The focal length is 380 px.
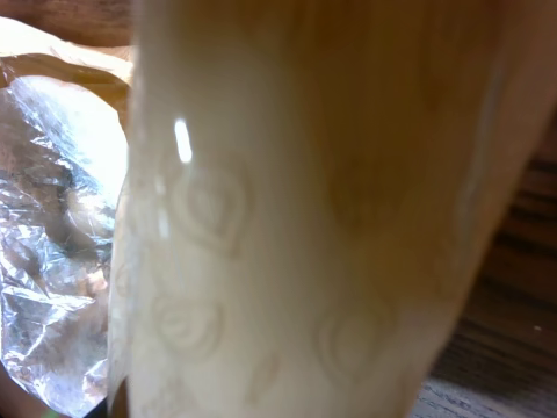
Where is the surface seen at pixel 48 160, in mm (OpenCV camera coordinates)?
(-62, -13, 95)

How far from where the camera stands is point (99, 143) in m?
0.092

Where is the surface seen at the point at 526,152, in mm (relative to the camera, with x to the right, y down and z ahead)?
(38, -9, 61)

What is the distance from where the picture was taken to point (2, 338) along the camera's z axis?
0.101 m

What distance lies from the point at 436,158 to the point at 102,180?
0.254ft

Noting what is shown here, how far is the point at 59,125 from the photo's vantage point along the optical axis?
0.308ft

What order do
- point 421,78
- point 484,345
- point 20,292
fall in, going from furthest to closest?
1. point 20,292
2. point 484,345
3. point 421,78

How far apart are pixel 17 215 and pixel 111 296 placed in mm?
35

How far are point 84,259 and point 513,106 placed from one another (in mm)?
98

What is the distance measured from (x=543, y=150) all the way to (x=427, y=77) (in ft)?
0.070

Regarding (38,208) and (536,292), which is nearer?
(536,292)

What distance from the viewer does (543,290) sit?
0.069 m

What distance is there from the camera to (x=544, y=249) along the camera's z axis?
6.6 centimetres

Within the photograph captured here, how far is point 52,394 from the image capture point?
0.101 meters

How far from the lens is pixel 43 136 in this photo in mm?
95

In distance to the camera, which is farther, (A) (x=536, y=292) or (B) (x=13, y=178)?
(B) (x=13, y=178)

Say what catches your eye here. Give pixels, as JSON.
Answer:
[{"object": "crinkled clear window", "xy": [37, 221]}, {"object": "cream pouch", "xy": [315, 209]}]

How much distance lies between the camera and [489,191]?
6.5 cm
